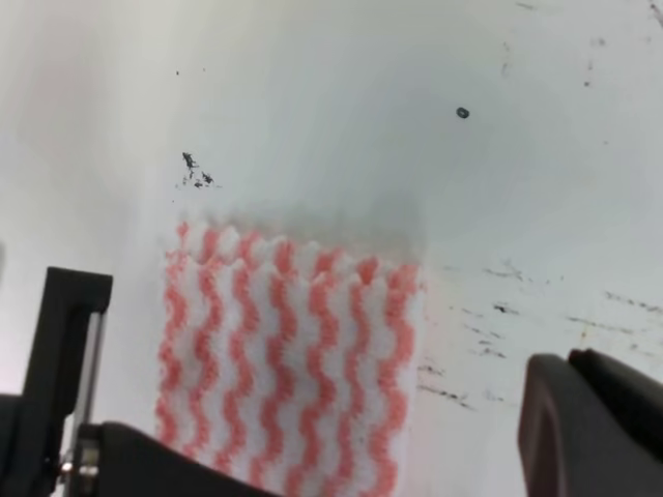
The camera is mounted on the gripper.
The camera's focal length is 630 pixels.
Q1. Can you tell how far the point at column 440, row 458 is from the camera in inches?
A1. 8.3

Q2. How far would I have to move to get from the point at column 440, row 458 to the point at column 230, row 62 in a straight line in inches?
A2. 6.1

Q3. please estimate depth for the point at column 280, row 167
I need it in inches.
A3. 8.8

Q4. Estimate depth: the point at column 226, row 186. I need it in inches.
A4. 9.1

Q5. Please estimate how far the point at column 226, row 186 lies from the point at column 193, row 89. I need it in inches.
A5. 1.5

